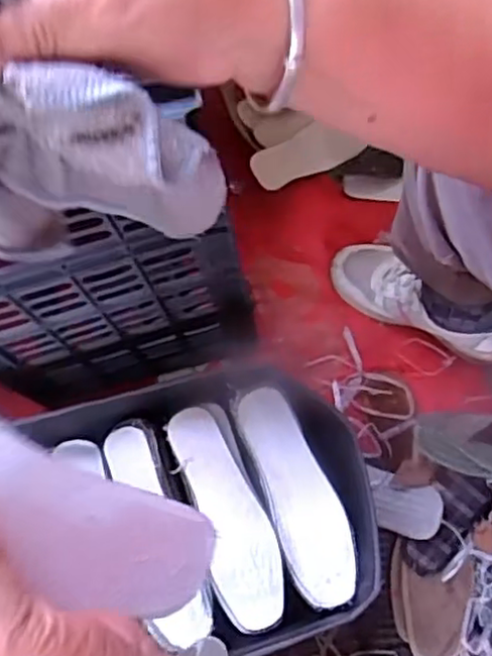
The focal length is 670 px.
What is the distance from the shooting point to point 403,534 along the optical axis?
73.1 cm

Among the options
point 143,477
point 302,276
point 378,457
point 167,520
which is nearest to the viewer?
point 167,520

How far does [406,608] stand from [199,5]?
2.139ft

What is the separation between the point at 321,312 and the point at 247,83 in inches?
22.53

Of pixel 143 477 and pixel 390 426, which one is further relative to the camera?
pixel 390 426

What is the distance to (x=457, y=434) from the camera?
2.420 ft

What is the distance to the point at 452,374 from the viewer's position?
2.650 feet

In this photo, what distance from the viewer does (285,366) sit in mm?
837

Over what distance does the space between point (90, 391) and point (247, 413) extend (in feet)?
0.797

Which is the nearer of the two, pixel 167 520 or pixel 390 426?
pixel 167 520

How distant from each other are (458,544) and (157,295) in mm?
430

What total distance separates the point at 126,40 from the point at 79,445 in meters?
0.550

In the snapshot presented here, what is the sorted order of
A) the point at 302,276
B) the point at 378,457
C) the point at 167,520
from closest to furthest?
the point at 167,520
the point at 378,457
the point at 302,276

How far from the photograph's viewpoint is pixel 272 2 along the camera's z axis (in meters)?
0.264

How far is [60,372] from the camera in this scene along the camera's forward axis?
2.661 feet

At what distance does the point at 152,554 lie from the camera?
0.301 m

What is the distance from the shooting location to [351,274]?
844 mm

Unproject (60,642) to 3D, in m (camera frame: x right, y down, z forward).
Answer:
(-0.061, 0.105, 0.227)

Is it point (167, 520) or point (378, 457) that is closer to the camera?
point (167, 520)

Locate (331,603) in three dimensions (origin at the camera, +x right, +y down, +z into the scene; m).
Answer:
(0.083, 0.264, 0.635)

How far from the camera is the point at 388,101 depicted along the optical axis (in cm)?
30.6

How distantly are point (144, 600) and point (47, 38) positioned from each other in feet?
0.754

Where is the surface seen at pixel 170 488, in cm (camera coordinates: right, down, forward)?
(-7.5, 16.7, 69.6)
